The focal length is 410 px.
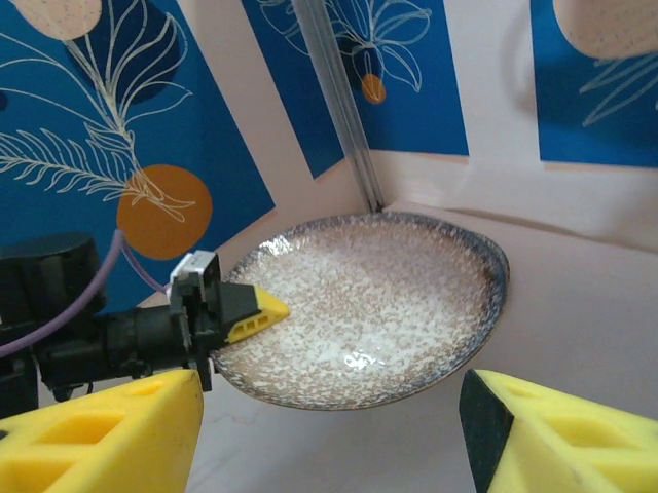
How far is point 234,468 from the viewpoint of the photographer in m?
0.516

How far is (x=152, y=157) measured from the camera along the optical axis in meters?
0.651

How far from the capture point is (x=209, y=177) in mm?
718

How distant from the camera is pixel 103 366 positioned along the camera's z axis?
316 millimetres

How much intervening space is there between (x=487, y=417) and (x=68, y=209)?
2.178 feet

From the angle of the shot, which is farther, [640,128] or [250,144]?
[250,144]

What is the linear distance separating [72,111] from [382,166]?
592mm

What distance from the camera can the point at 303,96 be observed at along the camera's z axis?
803mm

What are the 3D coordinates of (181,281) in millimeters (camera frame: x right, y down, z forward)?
(-126, 31, 349)

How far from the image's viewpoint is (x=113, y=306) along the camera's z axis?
0.662 meters

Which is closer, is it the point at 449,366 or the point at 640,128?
the point at 449,366

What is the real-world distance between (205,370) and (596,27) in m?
0.574

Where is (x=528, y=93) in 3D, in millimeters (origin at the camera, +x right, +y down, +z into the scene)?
(290, -219, 575)

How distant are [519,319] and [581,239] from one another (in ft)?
0.636

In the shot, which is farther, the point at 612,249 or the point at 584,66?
the point at 612,249

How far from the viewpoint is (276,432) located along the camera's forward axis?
53.9 centimetres

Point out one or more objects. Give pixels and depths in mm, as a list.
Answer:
- held plate (380,298): 371 mm

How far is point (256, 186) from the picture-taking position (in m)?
0.781
